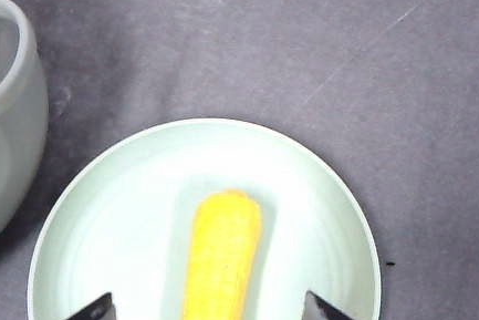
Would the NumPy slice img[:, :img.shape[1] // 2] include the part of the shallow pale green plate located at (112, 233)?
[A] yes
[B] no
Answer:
[A] yes
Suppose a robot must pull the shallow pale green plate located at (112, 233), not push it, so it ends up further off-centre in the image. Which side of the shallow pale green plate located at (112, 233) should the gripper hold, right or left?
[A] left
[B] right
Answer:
[A] left
